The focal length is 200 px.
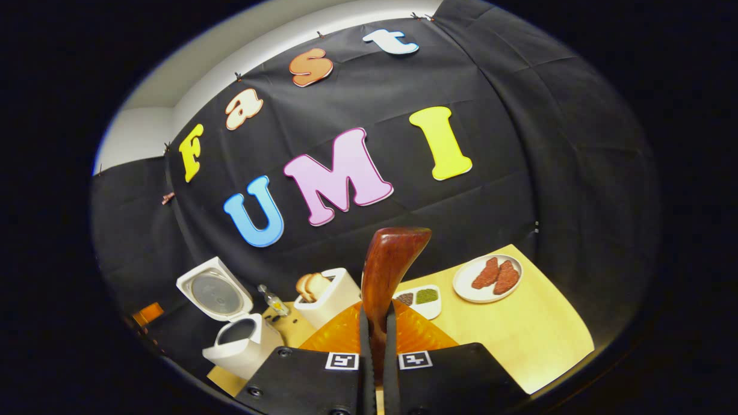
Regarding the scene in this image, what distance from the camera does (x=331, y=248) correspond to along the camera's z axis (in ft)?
2.464

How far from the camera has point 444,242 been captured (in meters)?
0.687

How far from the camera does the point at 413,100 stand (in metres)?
0.593

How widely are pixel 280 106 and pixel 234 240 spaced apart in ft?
2.419

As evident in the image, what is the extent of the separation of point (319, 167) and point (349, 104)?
29.6 cm

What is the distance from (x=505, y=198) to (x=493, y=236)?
181 mm

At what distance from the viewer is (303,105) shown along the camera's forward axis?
0.640 m

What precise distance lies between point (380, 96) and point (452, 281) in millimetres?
736

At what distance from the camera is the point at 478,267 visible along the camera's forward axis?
488mm

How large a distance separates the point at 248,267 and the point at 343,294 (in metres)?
0.604

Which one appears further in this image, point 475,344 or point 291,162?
point 291,162

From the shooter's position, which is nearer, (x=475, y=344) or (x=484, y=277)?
(x=475, y=344)

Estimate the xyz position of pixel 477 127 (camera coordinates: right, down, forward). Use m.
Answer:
(0.400, -0.344, 0.585)

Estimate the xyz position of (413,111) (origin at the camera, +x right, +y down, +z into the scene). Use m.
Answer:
(0.157, -0.393, 0.604)

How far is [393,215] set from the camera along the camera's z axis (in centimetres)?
69.0

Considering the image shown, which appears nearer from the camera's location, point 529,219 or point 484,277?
point 484,277

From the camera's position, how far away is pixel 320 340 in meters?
0.075

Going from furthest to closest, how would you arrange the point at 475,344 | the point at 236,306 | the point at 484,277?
1. the point at 236,306
2. the point at 484,277
3. the point at 475,344

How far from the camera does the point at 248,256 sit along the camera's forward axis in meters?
0.794

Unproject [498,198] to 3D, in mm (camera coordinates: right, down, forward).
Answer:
(501, -44, 628)

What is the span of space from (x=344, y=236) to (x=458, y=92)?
2.581 feet

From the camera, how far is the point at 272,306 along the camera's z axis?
0.637 meters

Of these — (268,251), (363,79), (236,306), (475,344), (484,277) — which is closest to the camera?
(475,344)
